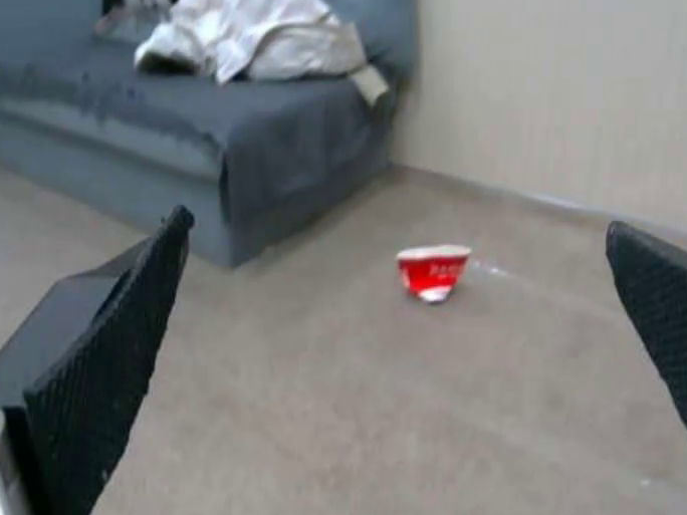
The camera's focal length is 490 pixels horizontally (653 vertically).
### How far would I have to move to get from pixel column 575, row 264 to pixel column 381, row 509 in a straight line?
(1) 1.500 m
(2) 0.759 m
(2) 0.759 m

### which is deeper pixel column 381, row 509 or pixel column 4, row 118
(1) pixel column 381, row 509
(2) pixel column 4, row 118
(2) pixel column 4, row 118

### is the camera less than 0.5 m away from pixel column 558, row 360
(1) No
(2) Yes
(1) No

### Estimate the real-world distance between pixel column 4, row 118 and pixel column 558, row 360.
(1) 1.774 m
(2) 0.886 m
(3) 7.121 m
(4) 3.554 m
(1) 1.774 m

### What is the depth value of pixel column 575, row 264?
(1) 0.591 m
(2) 1.169 m
(3) 0.299 m
(2) 1.169 m

### How far are pixel column 254, row 443 and pixel column 435, row 190 from each other?
(1) 0.967 m
(2) 1.637 m
(3) 0.571 m
(1) 0.967 m

### what depth is pixel column 254, row 443 at
(1) 1.650 m
(2) 3.534 m
(3) 7.565 m
(4) 0.771 m
(4) 0.771 m

